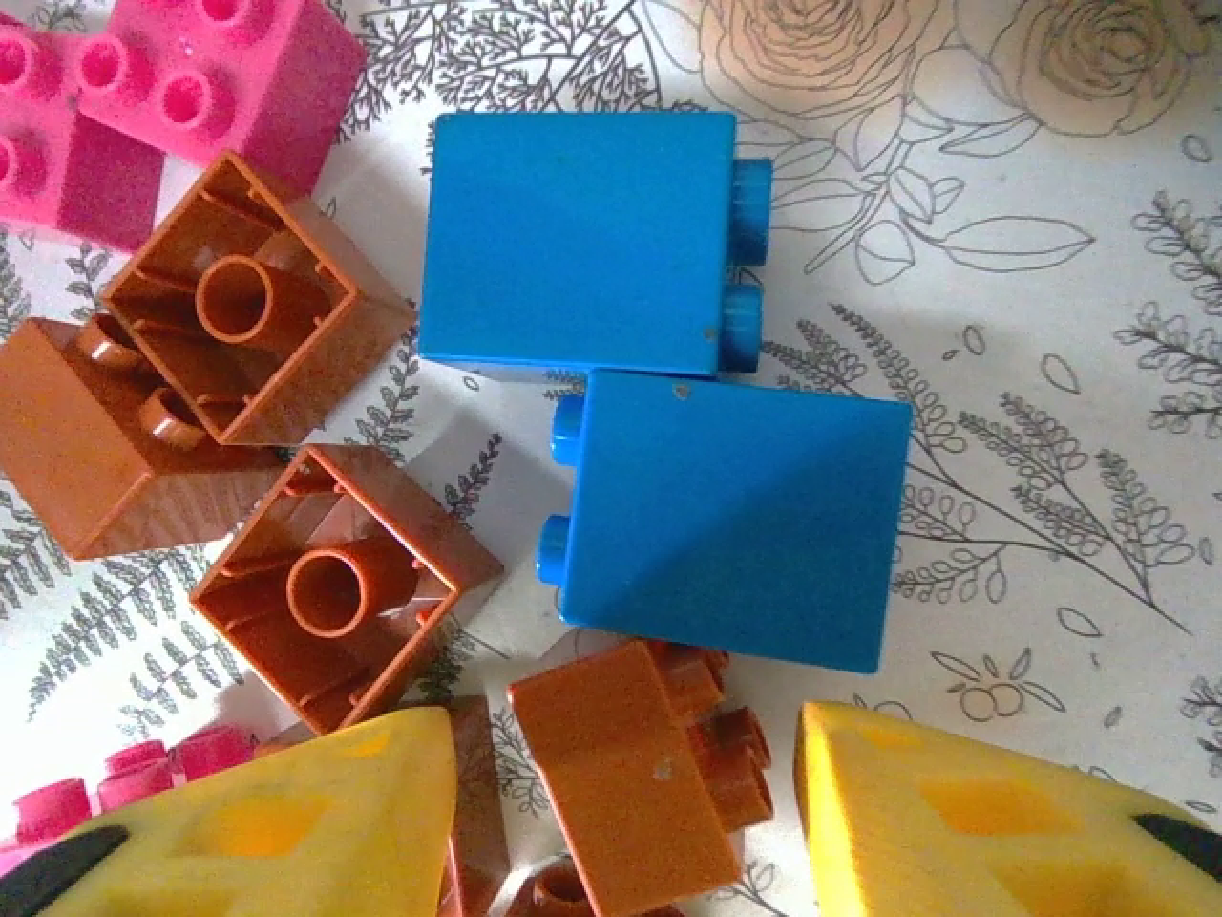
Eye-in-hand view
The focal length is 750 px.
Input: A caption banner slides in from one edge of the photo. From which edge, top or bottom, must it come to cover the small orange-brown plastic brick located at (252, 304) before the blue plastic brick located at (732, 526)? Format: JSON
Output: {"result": "top"}
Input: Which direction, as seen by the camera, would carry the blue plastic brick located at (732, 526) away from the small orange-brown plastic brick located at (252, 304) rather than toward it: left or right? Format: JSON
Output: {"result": "right"}
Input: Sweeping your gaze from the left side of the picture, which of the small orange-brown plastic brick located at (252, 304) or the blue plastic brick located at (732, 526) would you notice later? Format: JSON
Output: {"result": "the blue plastic brick"}
